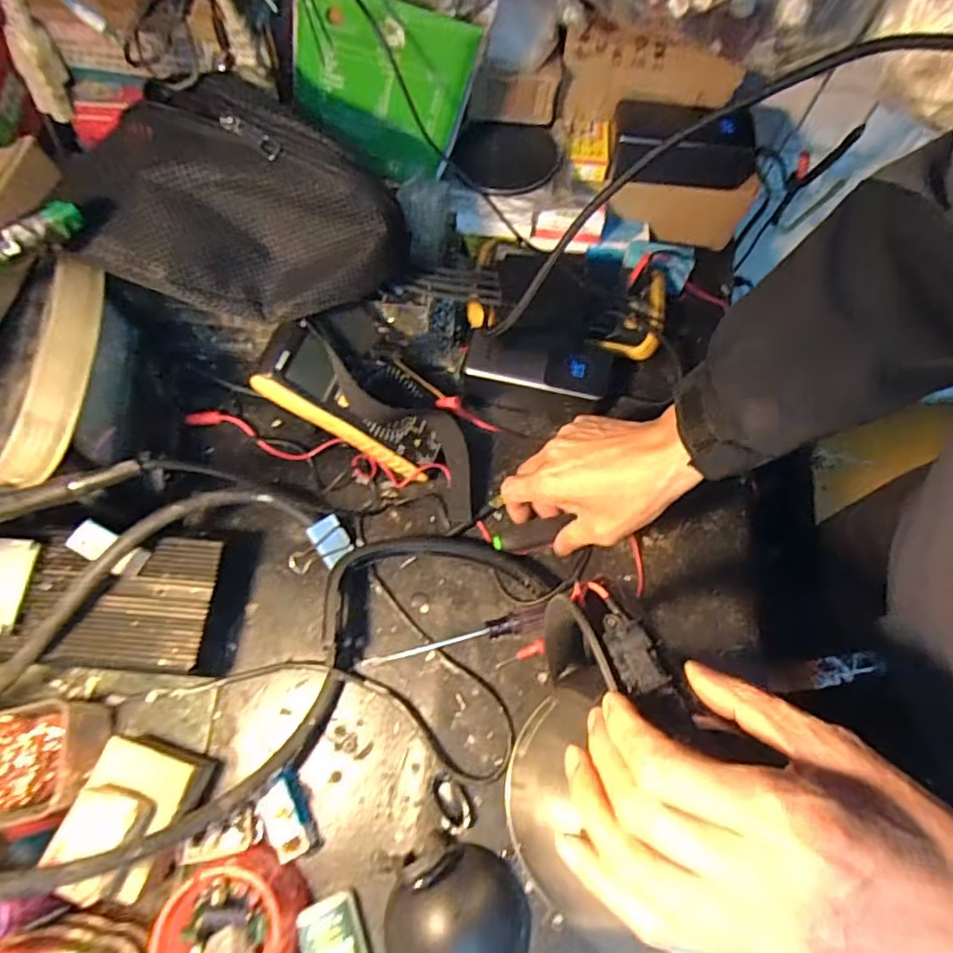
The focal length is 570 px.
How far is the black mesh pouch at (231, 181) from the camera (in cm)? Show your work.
Endpoints: (56, 197), (393, 197)
True size ≈ 22.5 cm
Size in pixels = 393 - 56 = 337 px
Distance from the camera = focal length · true size / size in pixels = 570 · 22.5 / 337 = 38.1 cm
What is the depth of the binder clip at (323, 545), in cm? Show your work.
Endpoints: (292, 570), (341, 523)
True size ≈ 5.7 cm
Size in pixels = √((341 - 292)² + (570 - 523)²) = 68 px
Distance from the camera = focal length · true size / size in pixels = 570 · 5.7 / 68 = 47.8 cm
